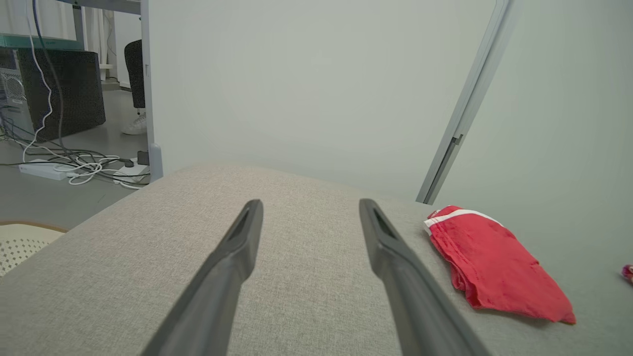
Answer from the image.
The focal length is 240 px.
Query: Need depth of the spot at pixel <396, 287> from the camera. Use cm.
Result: Its depth is about 7 cm.
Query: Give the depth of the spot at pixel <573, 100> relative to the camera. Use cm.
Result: Estimated at 70 cm.
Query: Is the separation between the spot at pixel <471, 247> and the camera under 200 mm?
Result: no
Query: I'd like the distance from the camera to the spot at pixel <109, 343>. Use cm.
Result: 19 cm.
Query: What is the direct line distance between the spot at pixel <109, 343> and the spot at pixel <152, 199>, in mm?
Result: Best guess: 232 mm.
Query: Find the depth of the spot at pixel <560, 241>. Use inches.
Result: I'd estimate 34 in.
